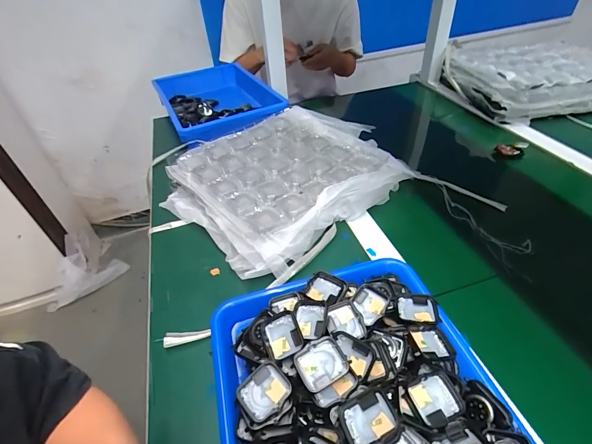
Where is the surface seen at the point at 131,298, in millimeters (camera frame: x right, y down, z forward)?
(-662, 309, 1324)

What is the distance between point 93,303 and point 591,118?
1.629 meters

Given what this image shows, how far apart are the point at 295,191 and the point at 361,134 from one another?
208mm

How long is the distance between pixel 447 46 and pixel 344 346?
0.823 meters

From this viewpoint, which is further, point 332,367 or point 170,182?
point 170,182

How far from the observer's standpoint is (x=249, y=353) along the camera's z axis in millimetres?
331

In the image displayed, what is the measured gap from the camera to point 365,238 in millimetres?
539

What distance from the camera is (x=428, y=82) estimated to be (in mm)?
876

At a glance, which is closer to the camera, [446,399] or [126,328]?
[446,399]

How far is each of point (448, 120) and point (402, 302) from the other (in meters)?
0.634

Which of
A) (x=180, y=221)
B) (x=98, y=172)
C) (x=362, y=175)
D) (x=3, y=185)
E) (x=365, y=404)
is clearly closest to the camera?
(x=365, y=404)

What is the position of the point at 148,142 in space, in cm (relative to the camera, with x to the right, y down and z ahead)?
(-65.7, -35.6, 146.3)

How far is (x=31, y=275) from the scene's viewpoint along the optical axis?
1.217m

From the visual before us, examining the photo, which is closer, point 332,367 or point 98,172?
point 332,367

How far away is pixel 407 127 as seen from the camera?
3.342ft

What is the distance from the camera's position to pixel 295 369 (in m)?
0.299

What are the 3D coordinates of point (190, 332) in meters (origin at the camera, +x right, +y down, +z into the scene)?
(-0.124, 0.129, 0.385)

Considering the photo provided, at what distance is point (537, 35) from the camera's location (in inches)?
59.64

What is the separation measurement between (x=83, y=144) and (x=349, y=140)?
130.3 cm

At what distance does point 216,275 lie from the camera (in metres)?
0.459

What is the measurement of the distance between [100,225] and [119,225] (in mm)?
83

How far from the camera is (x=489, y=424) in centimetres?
27.8

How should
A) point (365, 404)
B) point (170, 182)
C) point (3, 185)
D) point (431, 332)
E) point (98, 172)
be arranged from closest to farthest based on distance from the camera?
point (365, 404)
point (431, 332)
point (170, 182)
point (3, 185)
point (98, 172)
